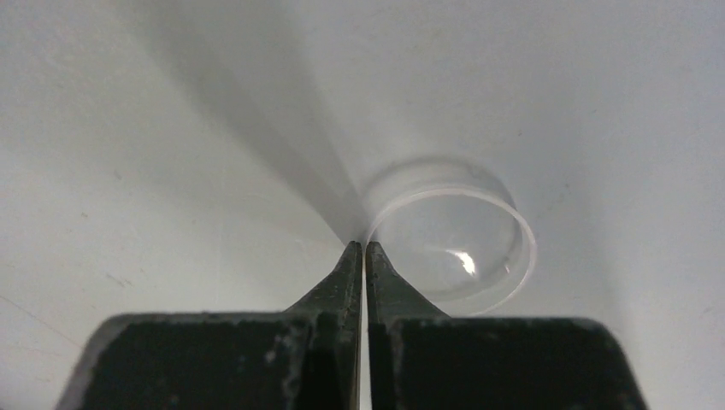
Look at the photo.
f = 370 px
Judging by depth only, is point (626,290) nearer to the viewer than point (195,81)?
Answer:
no
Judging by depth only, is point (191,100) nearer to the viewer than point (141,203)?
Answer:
yes
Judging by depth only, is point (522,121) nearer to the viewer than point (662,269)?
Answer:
yes
